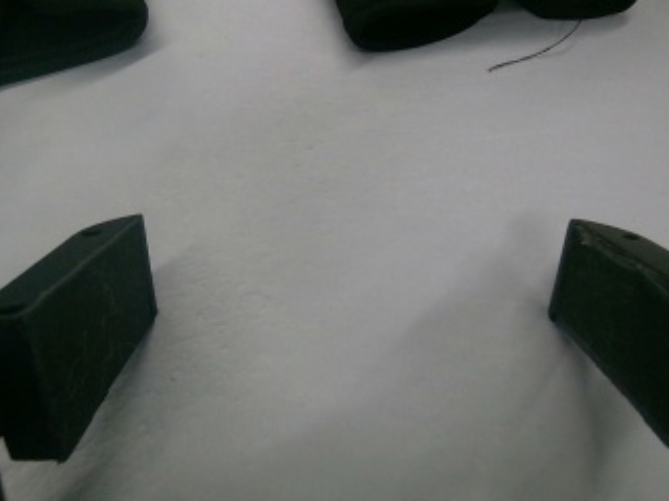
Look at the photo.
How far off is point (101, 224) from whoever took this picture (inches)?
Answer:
3.2 inches
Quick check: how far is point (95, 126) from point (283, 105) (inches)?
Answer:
2.0 inches
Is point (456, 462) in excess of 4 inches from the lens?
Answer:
no
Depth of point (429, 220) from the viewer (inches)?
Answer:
4.4 inches
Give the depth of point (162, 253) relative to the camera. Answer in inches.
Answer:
4.0 inches
